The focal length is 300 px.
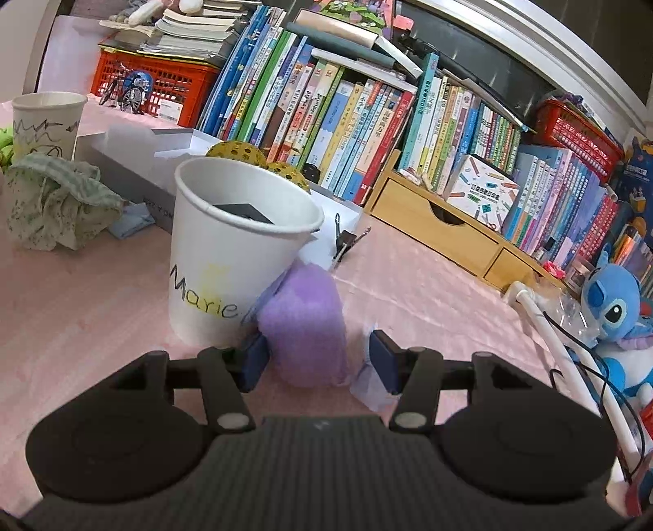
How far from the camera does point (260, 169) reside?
0.17m

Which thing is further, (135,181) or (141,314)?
(135,181)

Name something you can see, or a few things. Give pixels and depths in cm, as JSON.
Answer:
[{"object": "Marie cup", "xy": [229, 262], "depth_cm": 12.2}, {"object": "purple soft block", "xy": [304, 327], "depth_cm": 13.1}]

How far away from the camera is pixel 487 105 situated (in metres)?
0.47

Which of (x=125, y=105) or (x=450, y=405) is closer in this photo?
(x=450, y=405)

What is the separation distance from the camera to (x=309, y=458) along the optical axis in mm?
45

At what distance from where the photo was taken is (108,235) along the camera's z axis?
0.628 ft

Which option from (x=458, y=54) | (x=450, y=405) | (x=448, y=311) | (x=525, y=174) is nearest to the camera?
(x=450, y=405)

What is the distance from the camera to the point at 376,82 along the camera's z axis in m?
0.47

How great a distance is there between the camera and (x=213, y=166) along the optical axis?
15.2 cm

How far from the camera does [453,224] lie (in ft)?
1.62

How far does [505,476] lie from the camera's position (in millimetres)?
36

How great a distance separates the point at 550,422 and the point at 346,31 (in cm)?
61.3

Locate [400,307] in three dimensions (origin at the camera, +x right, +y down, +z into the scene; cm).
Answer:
(7.7, 4.7, 29.5)

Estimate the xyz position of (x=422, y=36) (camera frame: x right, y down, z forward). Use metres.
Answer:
(0.245, -0.554, 0.576)

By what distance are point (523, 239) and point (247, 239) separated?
1.813 ft

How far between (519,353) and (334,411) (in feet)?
0.96

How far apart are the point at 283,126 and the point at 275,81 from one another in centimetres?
9.2
